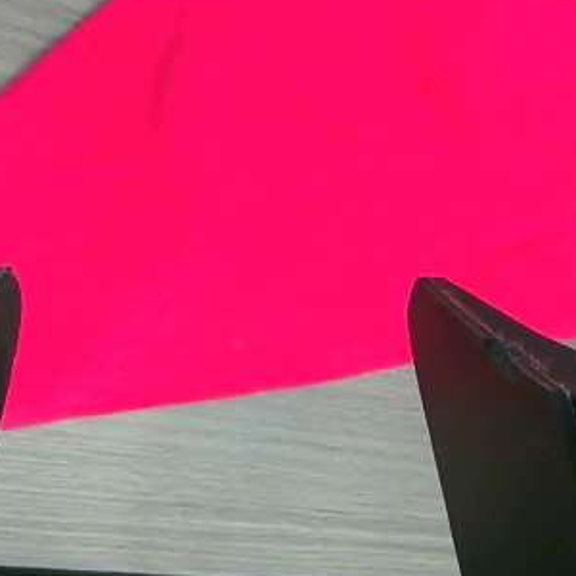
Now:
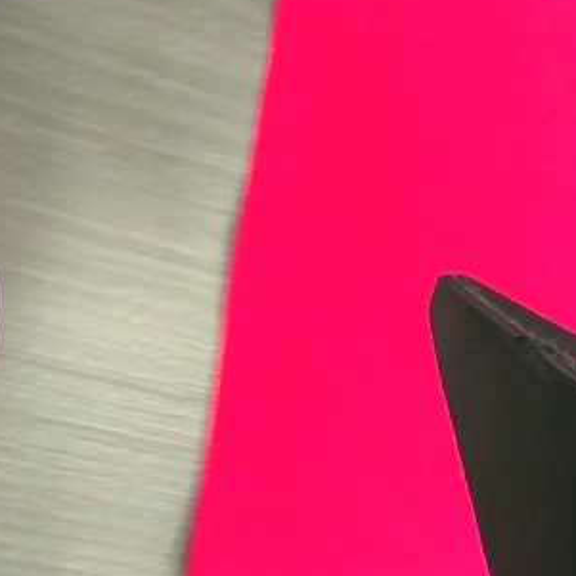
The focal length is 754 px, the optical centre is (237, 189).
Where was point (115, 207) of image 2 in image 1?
out of view
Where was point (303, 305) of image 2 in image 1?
[277, 102]
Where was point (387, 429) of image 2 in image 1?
[368, 253]
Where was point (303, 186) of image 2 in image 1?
out of view
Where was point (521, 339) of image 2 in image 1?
on the gripper
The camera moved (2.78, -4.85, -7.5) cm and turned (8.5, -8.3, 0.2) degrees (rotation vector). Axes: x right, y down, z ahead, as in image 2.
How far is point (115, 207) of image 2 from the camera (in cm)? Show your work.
In image 1: out of view, so can't triangulate
Depth by eye ≈ 35.8 cm
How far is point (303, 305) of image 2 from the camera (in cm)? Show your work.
In image 1: (277, 102)
Lens distortion: small
Without the rotation = (277, 102) rotated by (-8.5, 8.3, -0.2) degrees = (388, 214)
Shift in y = 214 - 305 = -91 px
Pixels from centre = 214 - 189 = 25 px
Depth = (focal length × move down - pixels from centre × move ahead) / shift = (754 × (-4.85) - 25 × (-7.5)) / (-91) = (-3656.9 - (-187.5)) / (-91) = -3469.4 / (-91) = 38.1 cm
